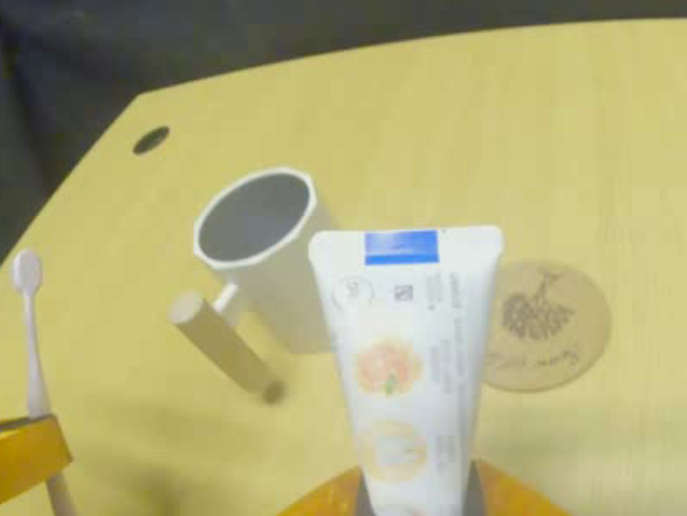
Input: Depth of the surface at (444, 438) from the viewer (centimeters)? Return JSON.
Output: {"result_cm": 10.9}
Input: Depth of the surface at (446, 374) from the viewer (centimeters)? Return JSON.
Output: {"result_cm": 10.3}
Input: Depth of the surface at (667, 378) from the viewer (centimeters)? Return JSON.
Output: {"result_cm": 24.1}
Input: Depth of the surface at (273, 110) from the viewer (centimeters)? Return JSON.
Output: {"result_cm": 61.9}
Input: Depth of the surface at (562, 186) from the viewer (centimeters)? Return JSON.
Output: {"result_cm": 36.7}
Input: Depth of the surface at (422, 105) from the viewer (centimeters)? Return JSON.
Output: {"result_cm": 51.6}
